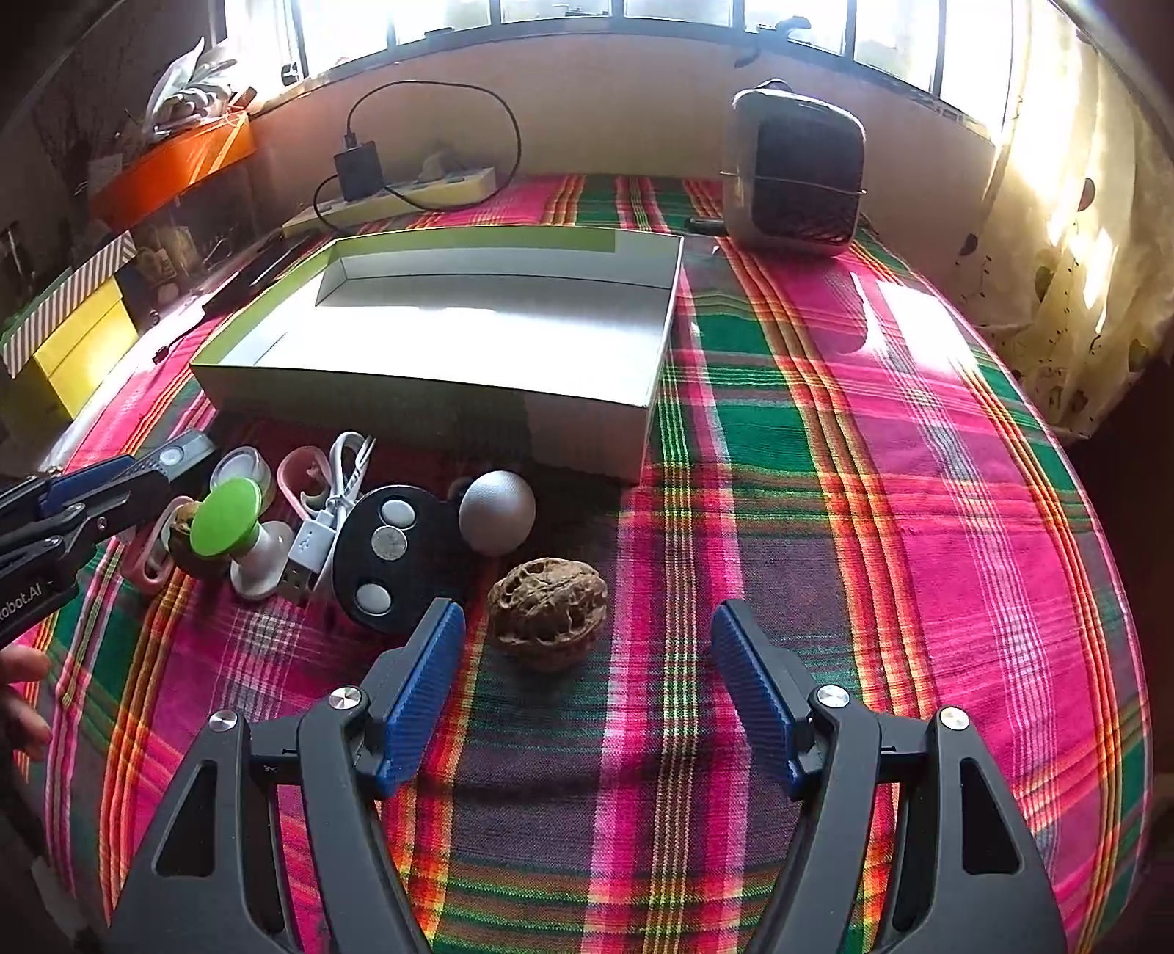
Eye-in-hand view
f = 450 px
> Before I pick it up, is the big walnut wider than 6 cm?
Nope
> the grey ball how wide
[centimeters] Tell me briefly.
2.4 cm or so.
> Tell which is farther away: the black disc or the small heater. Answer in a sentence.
The small heater is deeper.
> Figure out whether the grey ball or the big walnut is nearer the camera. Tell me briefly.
Going with the big walnut.
